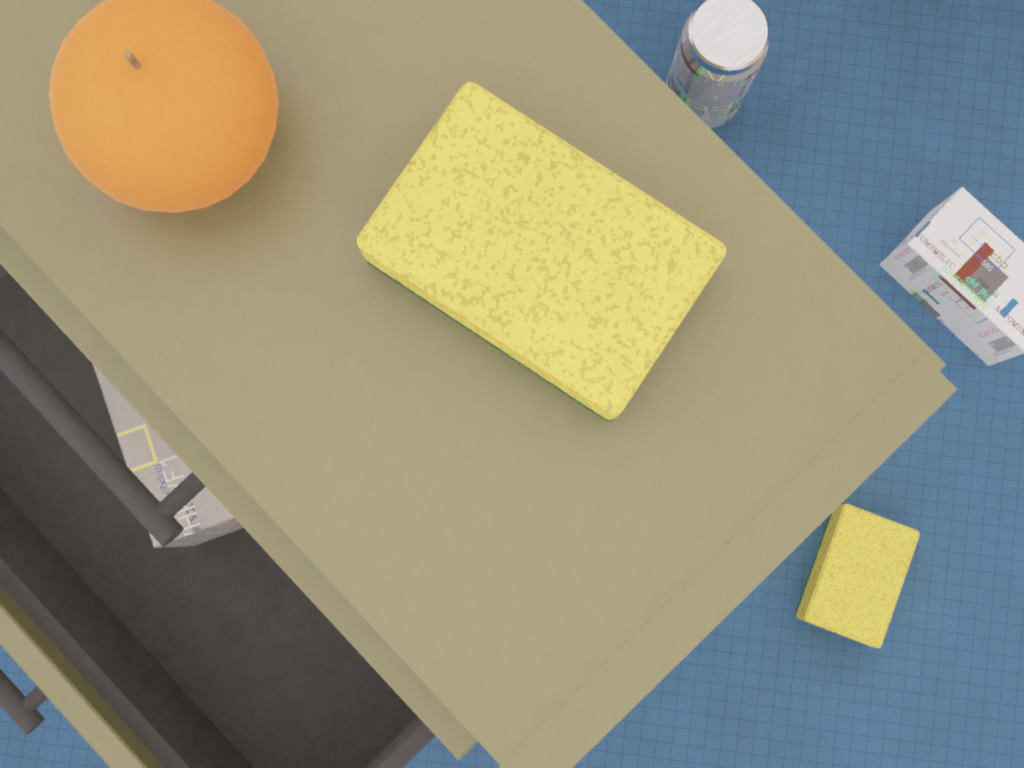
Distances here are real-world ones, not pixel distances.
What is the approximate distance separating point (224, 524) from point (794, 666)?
590mm

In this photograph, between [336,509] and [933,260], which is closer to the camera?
[336,509]

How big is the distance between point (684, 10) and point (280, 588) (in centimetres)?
67.0

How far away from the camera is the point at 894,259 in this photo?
1.059 m

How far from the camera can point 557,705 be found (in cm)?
43.7

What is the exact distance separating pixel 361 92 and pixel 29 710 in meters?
0.353

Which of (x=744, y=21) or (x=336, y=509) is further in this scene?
(x=744, y=21)

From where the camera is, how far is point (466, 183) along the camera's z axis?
428 millimetres

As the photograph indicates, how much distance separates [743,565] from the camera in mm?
441

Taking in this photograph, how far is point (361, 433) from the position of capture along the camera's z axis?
447mm

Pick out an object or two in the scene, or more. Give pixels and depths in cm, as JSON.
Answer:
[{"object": "sponge", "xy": [540, 251], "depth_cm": 42.5}]

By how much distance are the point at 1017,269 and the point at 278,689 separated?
2.175ft

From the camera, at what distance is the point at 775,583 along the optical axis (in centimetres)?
106.3

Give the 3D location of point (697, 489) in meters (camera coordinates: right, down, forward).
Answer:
(0.064, 0.036, 0.445)

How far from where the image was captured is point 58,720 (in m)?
1.051

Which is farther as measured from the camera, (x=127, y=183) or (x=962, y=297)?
(x=962, y=297)

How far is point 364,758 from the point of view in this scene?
0.670m

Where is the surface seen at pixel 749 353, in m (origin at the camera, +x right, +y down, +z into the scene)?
(0.082, -0.011, 0.450)
